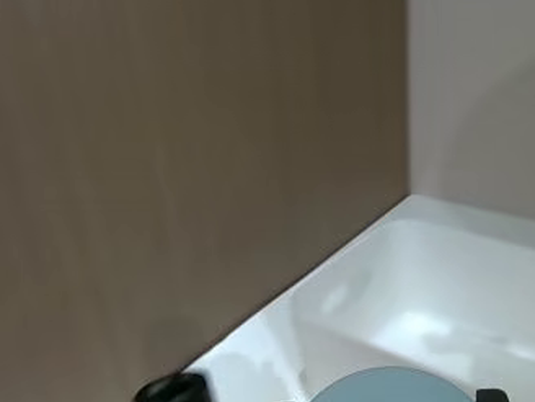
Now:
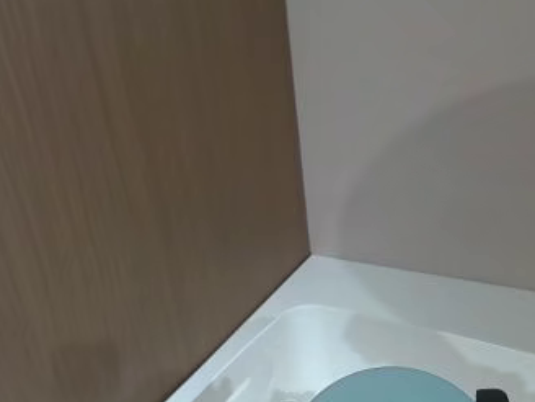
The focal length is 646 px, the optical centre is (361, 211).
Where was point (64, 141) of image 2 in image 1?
[201, 42]
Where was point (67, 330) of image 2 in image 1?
[190, 218]
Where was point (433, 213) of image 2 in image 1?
[534, 156]
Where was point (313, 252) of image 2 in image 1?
[413, 191]
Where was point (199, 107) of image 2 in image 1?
[320, 30]
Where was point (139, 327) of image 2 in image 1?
[251, 229]
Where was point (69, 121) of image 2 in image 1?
[207, 25]
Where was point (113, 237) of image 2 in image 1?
[235, 140]
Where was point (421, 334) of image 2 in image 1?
[517, 253]
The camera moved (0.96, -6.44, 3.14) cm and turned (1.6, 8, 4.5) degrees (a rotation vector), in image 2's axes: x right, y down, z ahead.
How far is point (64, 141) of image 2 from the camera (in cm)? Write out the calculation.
Match in image 1: (201, 42)
Lens distortion: small
Without the rotation = (201, 42) rotated by (-1.6, -8, -4.5) degrees = (90, 71)
Disparity in y = 71 − 141 = -70 px
Pixels from centre = 71 − 211 = -140 px
Depth = (focal length × move down − pixels from centre × move ahead) ÷ disparity = (646 × (-6.44) − (-140) × 3.14) ÷ (-70) = (-4160.24 − (-439.6)) ÷ (-70) = -3720.64 ÷ (-70) = 53.2 cm
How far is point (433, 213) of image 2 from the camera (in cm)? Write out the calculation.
Match in image 1: (534, 156)
Lens distortion: small
Without the rotation = (534, 156) rotated by (-1.6, -8, -4.5) degrees = (436, 166)
Disparity in y = 166 − 213 = -47 px
Pixels from centre = 166 − 211 = -45 px
Depth = (focal length × move down − pixels from centre × move ahead) ÷ disparity = (646 × (-6.44) − (-45) × 3.14) ÷ (-47) = (-4160.24 − (-141.3)) ÷ (-47) = -4018.94 ÷ (-47) = 85.5 cm
